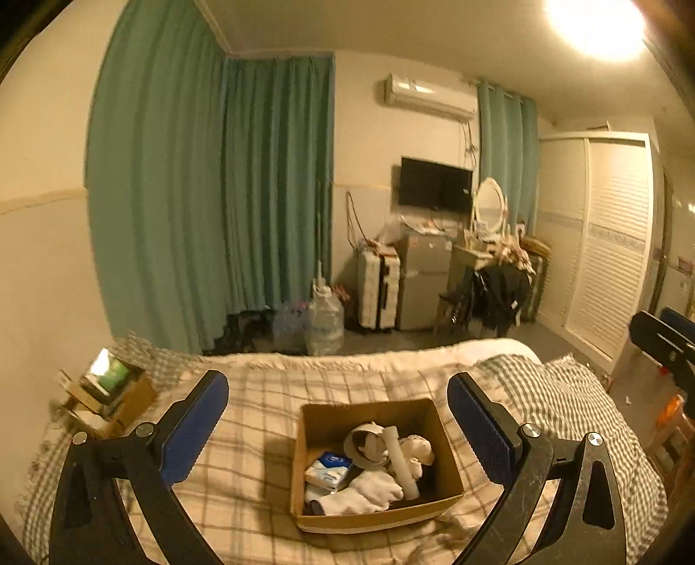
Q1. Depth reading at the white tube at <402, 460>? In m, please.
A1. about 0.33m

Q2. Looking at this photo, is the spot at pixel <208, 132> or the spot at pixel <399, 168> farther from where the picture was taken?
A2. the spot at pixel <399, 168>

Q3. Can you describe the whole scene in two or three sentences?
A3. Dark gripper arms reach in over a bed with checked and plaid bedding, where an open cardboard box holds soft white items, a pale tube and a blue-and-white pack. Behind the bed are long green curtains, a wall-mounted air conditioner, a dark TV screen, a small fridge and a white slatted wardrobe. A bright ceiling light is on, and clothes and other belongings are gathered around the furniture.

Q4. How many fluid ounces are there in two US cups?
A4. Two US cups equal 16 US fluid ounces.

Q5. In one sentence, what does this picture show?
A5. A wide-angle view of a bedroom, with an open cardboard box of mixed items on a plaid-covered bed between dark gripper fingers.

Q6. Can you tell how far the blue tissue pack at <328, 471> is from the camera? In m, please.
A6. about 0.34m

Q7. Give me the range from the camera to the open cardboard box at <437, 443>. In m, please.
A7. about 0.35m

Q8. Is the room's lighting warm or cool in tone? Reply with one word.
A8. Warm

